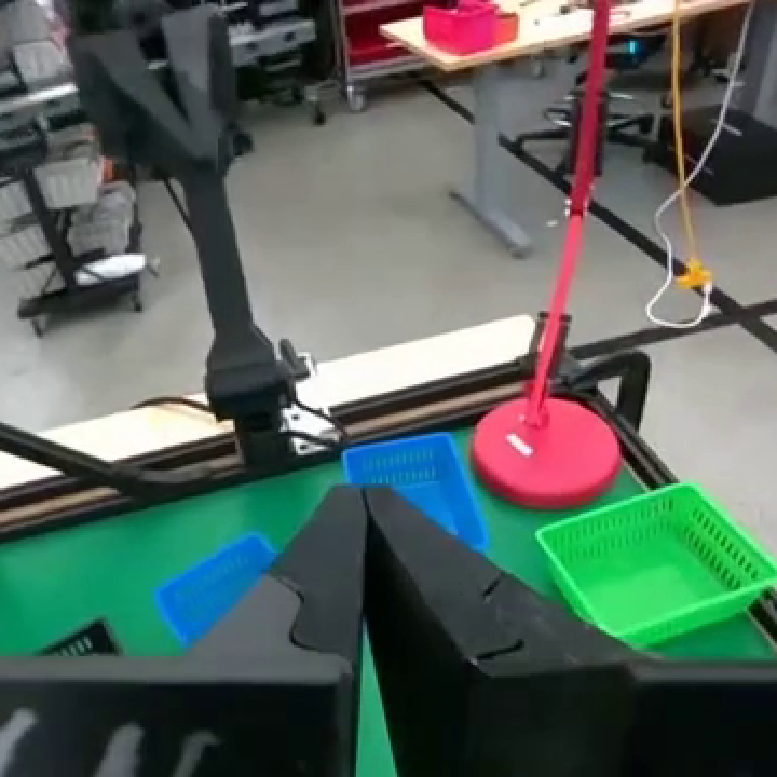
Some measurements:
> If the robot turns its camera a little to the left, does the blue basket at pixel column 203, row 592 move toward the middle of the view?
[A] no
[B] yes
[B]
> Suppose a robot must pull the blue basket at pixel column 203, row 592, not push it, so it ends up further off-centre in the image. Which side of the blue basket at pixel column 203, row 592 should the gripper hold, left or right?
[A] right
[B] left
[B]
